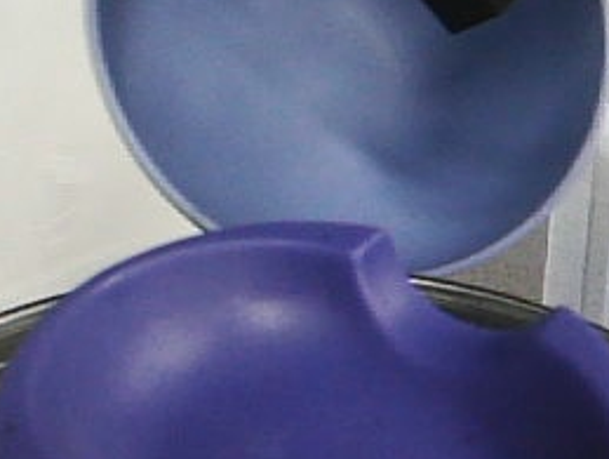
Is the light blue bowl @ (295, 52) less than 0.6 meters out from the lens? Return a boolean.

True

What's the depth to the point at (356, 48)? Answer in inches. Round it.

The point at (356, 48) appears at a camera distance of 14 inches.

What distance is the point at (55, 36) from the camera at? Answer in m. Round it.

Measured from the camera, the point at (55, 36) is 0.55 meters away.

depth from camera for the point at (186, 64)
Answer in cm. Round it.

The point at (186, 64) lies at roughly 34 centimeters from the camera.

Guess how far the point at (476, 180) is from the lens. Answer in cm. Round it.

The distance from the camera to the point at (476, 180) is 34 centimeters.

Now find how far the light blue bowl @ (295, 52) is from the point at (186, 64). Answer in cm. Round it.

As the crow flies, the point at (186, 64) to the light blue bowl @ (295, 52) is 4 centimeters.

